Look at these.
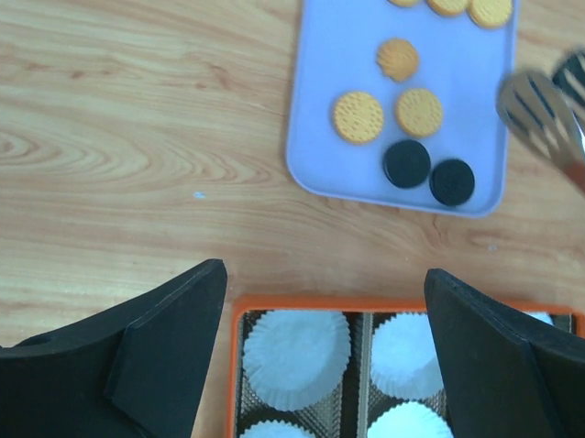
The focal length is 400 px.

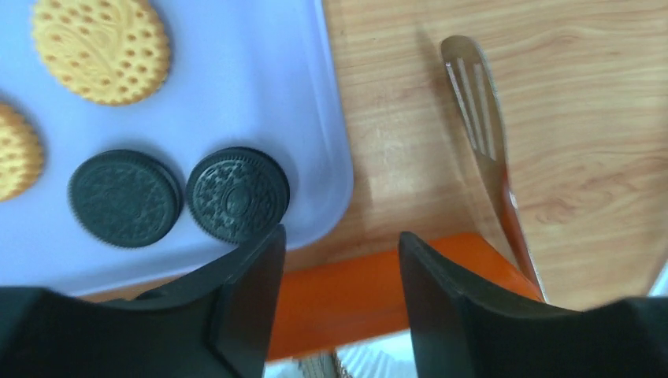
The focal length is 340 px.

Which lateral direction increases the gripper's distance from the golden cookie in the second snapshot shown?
right
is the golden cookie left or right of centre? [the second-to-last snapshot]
right
